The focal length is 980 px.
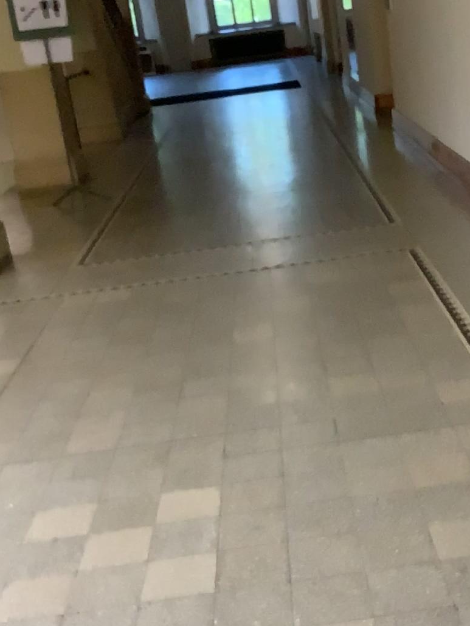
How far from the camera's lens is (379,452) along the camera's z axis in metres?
3.23

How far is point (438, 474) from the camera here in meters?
3.02

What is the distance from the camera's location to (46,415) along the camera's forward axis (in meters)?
3.98

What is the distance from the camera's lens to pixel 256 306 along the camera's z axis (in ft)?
16.1

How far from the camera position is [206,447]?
3473 mm

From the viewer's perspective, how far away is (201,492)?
10.3ft

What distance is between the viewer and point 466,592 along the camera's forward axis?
2.42 meters

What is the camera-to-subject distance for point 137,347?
460 cm

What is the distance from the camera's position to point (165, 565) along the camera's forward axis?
277 centimetres
